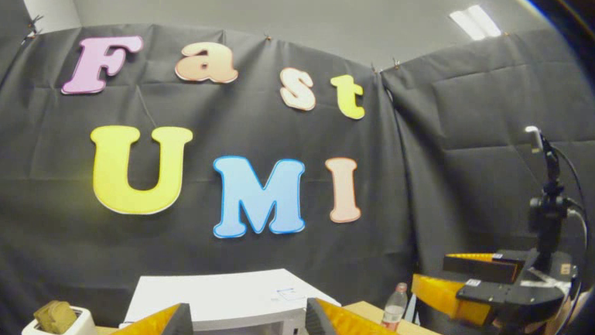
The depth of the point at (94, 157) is 22.5 in.
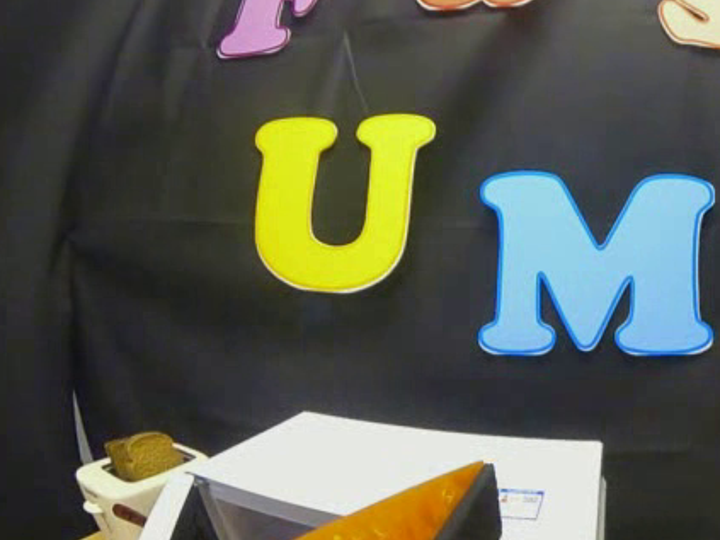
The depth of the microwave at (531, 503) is 17.8 in.
